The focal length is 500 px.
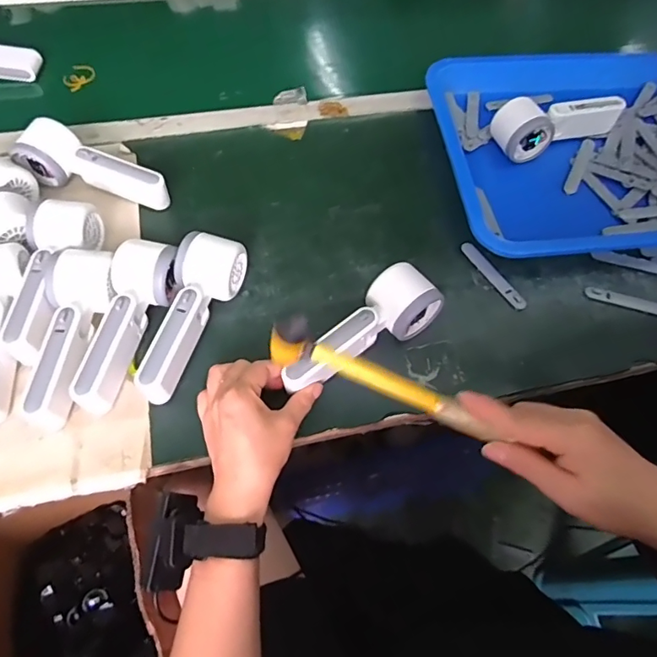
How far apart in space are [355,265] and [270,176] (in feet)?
0.54

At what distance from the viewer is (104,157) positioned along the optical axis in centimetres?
53.0

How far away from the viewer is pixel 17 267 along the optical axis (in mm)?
455

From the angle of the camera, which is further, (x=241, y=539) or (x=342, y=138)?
(x=342, y=138)

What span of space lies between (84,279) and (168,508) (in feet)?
0.73

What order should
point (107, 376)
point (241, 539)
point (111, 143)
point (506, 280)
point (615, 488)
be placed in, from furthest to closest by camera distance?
point (111, 143) → point (506, 280) → point (107, 376) → point (241, 539) → point (615, 488)

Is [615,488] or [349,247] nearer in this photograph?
[615,488]

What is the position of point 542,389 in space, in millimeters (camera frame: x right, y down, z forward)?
(205, 59, 474)

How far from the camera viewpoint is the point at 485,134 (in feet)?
2.04

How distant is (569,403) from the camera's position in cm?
58.4

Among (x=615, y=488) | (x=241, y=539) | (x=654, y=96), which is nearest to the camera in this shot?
(x=615, y=488)

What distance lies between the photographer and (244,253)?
1.619 ft

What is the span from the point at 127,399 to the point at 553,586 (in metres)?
0.98

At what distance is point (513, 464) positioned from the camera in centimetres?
34.3

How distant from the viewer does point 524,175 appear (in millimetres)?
598

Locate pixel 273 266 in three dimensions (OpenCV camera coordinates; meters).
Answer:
(-0.059, -0.066, 0.531)

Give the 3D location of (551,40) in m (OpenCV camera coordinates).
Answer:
(0.668, -0.862, 1.482)

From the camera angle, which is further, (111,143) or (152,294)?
(111,143)

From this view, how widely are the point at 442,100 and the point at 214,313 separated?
39.6cm

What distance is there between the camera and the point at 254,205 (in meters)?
0.57

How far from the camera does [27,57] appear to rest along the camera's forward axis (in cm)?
66.4

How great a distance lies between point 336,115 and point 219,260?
301 mm

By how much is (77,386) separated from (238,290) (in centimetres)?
16.9
